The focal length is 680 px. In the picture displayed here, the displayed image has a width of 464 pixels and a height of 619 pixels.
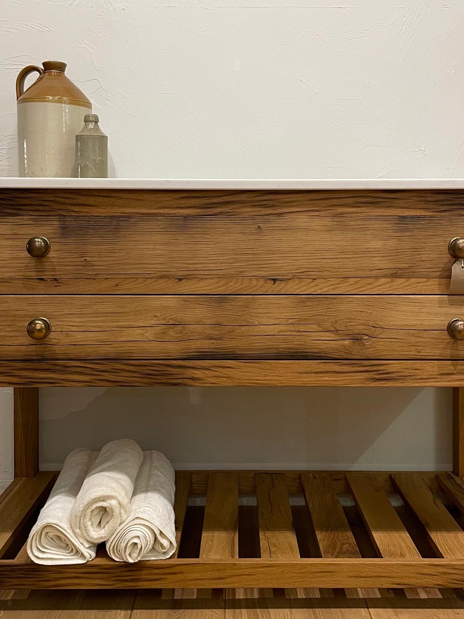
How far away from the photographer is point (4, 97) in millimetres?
1555

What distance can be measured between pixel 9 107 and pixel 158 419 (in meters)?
0.79

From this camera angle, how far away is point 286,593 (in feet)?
3.92

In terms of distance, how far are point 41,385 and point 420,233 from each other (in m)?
0.65

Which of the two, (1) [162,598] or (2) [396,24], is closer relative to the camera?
(1) [162,598]

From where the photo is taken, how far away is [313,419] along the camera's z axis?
1600 millimetres

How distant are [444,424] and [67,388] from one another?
0.90 meters

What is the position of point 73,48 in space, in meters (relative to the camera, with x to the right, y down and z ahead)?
(-0.35, -0.58, 1.55)

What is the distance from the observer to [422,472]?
1.58m

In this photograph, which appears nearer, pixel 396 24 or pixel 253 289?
pixel 253 289

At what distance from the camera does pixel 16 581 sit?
1.10 metres

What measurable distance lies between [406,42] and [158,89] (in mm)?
568

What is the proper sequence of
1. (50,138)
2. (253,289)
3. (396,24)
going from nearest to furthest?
(253,289)
(50,138)
(396,24)

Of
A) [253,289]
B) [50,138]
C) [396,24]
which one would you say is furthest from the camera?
[396,24]

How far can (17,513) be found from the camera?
1.33 m

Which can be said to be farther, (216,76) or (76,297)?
(216,76)

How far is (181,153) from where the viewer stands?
156 centimetres

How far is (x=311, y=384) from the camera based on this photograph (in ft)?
3.56

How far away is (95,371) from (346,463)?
0.76 m

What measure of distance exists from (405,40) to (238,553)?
3.83 ft

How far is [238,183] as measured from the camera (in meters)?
1.06

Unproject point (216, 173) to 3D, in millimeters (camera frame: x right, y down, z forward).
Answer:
(-34, -309, 1558)

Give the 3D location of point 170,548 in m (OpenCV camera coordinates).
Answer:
(-0.10, 0.39, 1.11)
